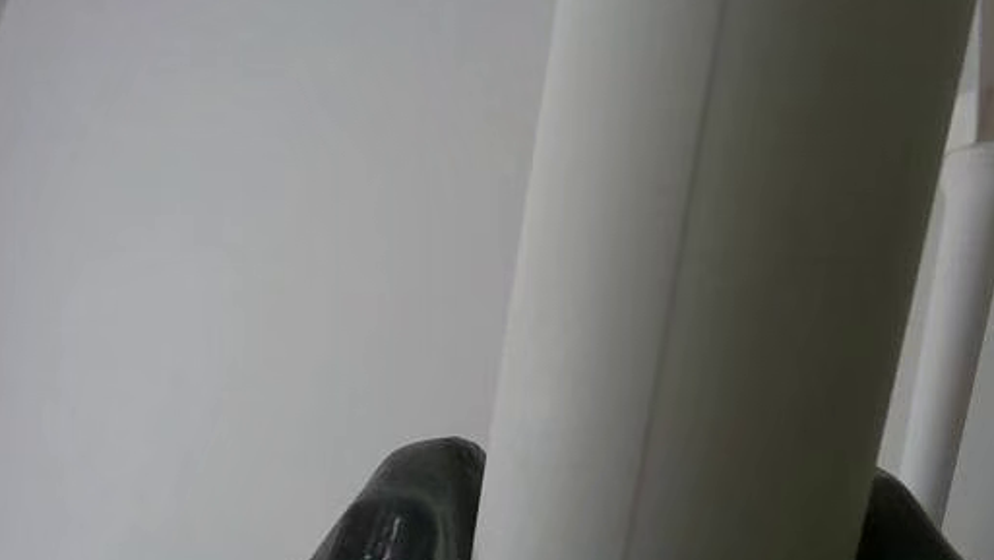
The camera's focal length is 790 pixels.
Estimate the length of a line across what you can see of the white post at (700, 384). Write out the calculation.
Real span ≈ 3.0 cm
Edges: (505, 354), (882, 413)
Apparent span = sqrt((882 - 505)^2 + (413 - 354)^2) = 382 px
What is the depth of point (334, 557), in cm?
6.7
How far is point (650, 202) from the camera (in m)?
0.06
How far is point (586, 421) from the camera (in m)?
0.06
